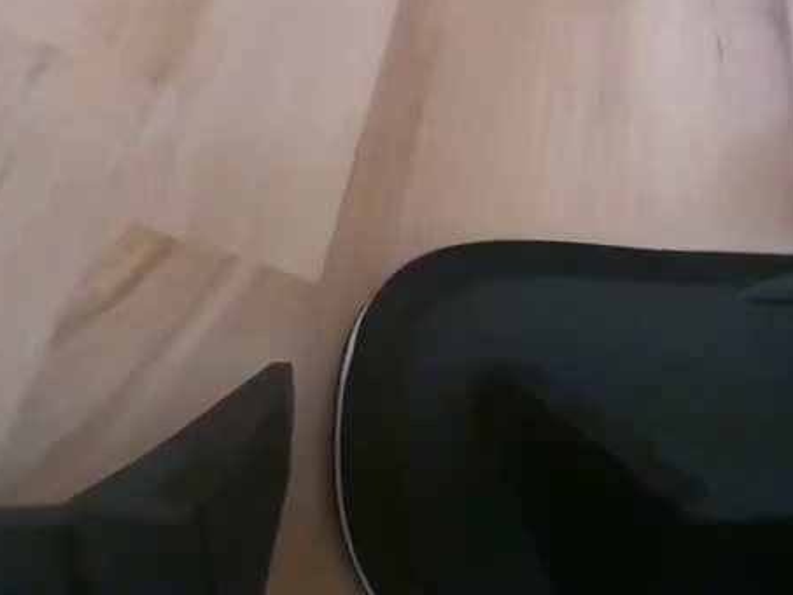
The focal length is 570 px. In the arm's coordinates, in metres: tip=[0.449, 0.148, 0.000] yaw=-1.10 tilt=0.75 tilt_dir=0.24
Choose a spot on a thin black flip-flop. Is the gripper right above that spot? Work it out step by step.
Thin black flip-flop: pixel (716, 364)
Spot straight below the gripper: (399, 382)
Offset right in the picture ≈ 0.077 m
Offset up in the picture ≈ 0.007 m
Picture right, in the arm's axes = (cos(yaw), sin(yaw)) = (cos(-1.10), sin(-1.10)) = (0.454, -0.891)
Picture up, in the arm's axes = (-sin(yaw), cos(yaw)) = (0.891, 0.454)
Move = offset right × picture right + offset up × picture up = 0.077 × (0.454, -0.891) + 0.007 × (0.891, 0.454) = (0.041, -0.065) m
Target = tip + move = (0.449, 0.148) + (0.041, -0.065) = (0.490, 0.083) m
Length of the move = √(0.041² + (-0.065)²) = 0.077 m
Lined up (within 0.02 m)? 0.077 ≥ 0.02, so no
